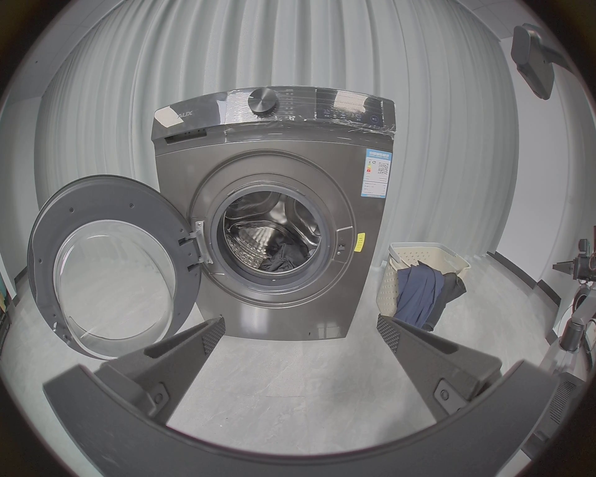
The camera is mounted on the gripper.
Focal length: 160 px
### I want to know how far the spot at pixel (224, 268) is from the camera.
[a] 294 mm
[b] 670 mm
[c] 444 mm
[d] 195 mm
[c] 444 mm

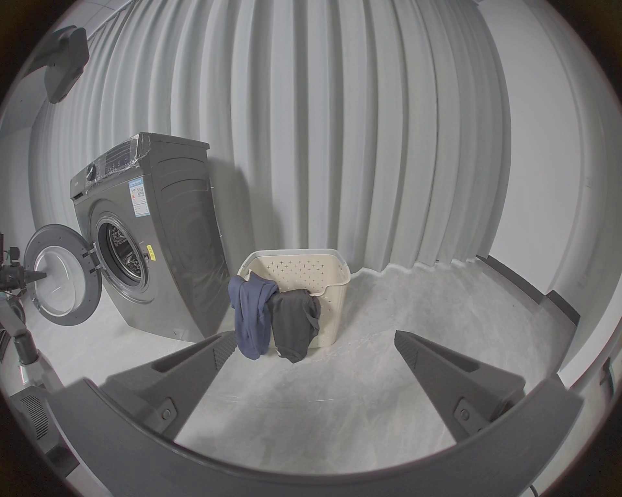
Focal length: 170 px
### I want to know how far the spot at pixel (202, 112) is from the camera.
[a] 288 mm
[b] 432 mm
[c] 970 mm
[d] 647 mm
[d] 647 mm

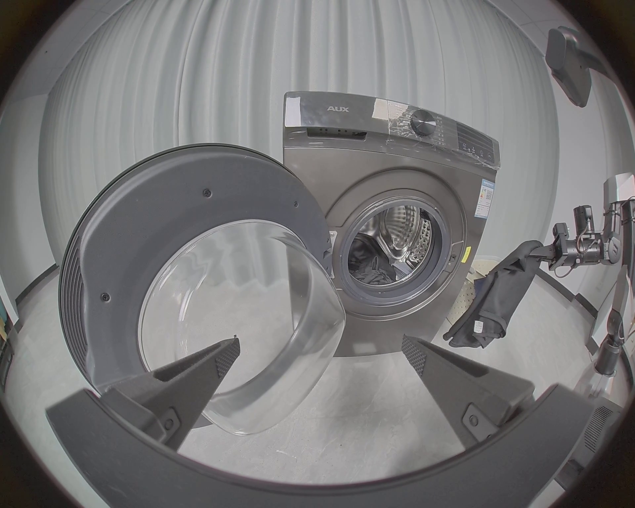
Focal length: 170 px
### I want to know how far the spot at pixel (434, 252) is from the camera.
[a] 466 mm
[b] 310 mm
[a] 466 mm

